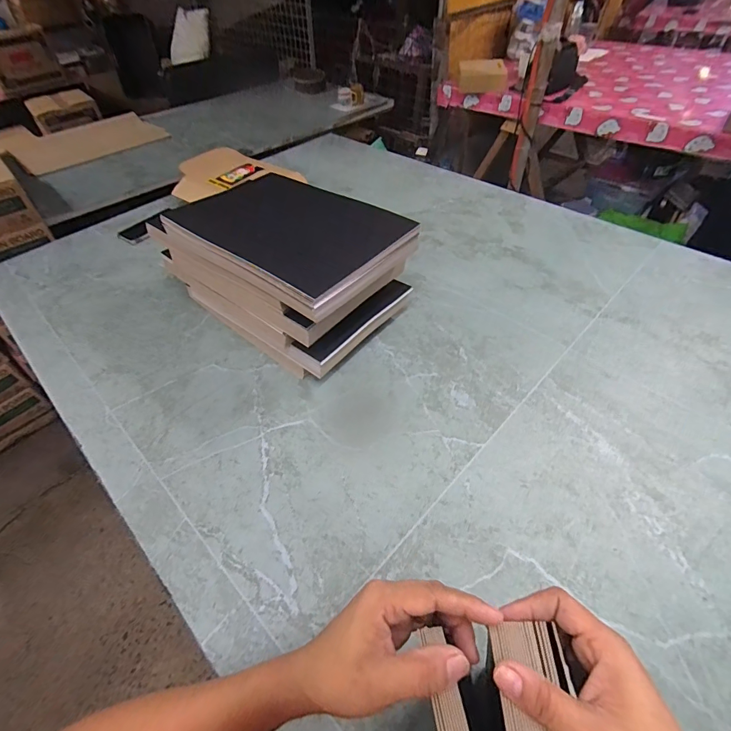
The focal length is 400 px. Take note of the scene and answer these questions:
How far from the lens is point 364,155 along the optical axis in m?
1.553

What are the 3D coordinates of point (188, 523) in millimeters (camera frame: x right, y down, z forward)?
(-254, 226, 566)

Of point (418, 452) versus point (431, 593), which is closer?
point (431, 593)

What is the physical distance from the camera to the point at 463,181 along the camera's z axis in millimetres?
1312

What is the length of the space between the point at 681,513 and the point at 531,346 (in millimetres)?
343

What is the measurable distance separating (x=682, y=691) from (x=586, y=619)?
0.323 metres

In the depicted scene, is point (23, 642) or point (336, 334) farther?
point (23, 642)

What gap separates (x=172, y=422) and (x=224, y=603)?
32.5 cm

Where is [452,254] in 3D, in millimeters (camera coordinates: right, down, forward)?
(219, -281, 999)

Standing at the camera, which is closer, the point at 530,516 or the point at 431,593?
the point at 431,593

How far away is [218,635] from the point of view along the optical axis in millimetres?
471

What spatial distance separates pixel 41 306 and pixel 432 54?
240.6 cm

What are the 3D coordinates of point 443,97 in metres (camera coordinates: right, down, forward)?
(0.437, -1.500, 2.220)

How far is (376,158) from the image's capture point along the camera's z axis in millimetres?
1527

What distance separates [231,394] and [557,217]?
98.2 cm

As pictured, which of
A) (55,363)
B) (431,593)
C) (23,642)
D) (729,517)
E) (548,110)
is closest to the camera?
(431,593)

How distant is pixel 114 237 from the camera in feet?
3.821

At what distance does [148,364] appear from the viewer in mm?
788

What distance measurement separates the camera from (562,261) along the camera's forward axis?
0.948 meters

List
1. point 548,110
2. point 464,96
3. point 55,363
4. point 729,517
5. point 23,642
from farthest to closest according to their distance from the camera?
point 464,96, point 548,110, point 23,642, point 55,363, point 729,517

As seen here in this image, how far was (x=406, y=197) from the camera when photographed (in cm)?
125.7

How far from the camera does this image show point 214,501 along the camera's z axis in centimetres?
58.3

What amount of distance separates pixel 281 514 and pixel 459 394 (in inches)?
13.64
